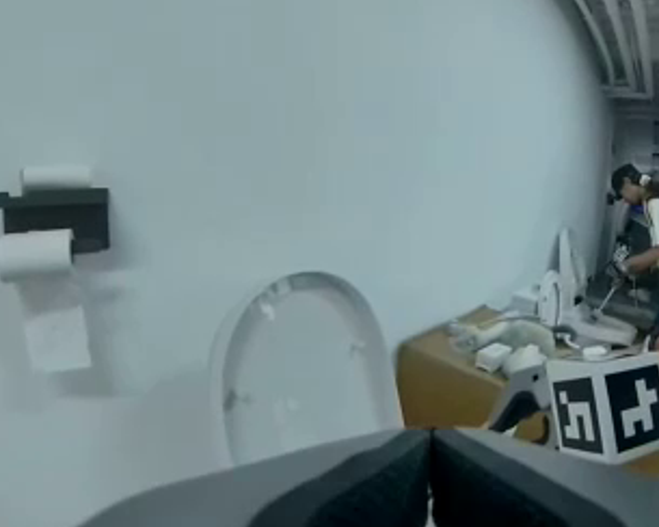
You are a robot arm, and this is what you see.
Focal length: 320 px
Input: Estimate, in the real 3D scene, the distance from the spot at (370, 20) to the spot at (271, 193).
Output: They're about 50.0 centimetres apart.
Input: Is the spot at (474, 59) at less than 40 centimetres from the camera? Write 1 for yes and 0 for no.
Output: 0
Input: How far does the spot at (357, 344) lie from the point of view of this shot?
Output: Its depth is about 62.4 centimetres.
